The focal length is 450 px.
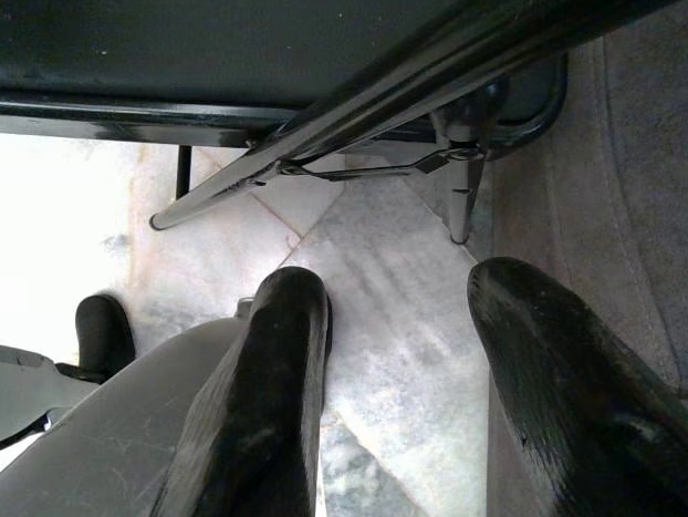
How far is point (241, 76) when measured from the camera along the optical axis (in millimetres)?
230

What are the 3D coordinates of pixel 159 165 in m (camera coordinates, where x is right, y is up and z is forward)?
(-0.260, 0.131, 0.625)

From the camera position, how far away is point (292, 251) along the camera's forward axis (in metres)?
0.629

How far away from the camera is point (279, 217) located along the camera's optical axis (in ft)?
2.063

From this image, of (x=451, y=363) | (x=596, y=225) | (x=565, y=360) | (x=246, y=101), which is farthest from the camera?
(x=451, y=363)

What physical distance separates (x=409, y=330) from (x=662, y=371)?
1.264ft

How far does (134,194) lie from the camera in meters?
0.624

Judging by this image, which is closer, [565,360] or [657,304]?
[565,360]

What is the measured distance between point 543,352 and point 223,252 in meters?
0.591

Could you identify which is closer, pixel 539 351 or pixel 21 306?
pixel 539 351

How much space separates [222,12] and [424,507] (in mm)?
634

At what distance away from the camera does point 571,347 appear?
0.066 meters

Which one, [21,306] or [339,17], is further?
[21,306]

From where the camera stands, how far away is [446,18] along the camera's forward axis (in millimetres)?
99

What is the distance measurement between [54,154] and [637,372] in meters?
0.741

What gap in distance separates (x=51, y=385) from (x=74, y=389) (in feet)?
0.155

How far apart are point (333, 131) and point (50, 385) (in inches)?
19.90

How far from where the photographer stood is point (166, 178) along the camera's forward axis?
625 mm

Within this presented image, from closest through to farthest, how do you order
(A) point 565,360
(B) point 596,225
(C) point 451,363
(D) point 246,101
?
1. (A) point 565,360
2. (D) point 246,101
3. (B) point 596,225
4. (C) point 451,363

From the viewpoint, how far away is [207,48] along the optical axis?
23.2 cm

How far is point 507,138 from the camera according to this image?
0.254m

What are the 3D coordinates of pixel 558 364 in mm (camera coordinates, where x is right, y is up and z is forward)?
(32, -16, 66)

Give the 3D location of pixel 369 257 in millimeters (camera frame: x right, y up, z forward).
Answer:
(36, 1, 628)
